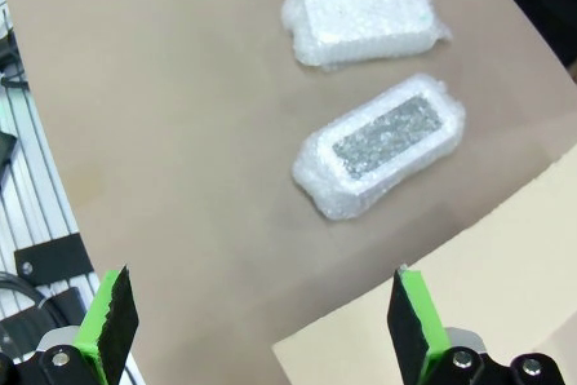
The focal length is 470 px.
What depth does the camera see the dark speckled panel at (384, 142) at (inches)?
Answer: 16.6 in
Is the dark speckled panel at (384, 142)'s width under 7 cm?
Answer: Yes
